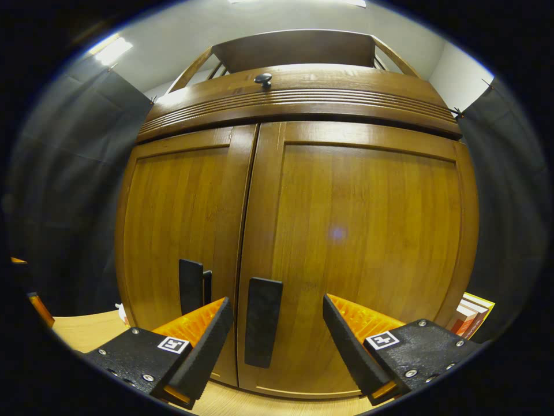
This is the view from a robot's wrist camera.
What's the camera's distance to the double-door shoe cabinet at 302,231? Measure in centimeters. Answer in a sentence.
From where the picture was taken, the double-door shoe cabinet at 302,231 is about 19.3 centimeters away.
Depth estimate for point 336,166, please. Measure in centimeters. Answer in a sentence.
The camera sees point 336,166 at a depth of 19.1 centimeters.
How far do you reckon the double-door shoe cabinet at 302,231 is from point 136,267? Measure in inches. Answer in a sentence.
Measured point to point, the double-door shoe cabinet at 302,231 and point 136,267 are 11.8 inches apart.
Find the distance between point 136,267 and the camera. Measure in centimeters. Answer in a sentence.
Measured from the camera, point 136,267 is 24.6 centimeters away.
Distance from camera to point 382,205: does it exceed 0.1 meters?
yes
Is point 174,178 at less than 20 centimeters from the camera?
no
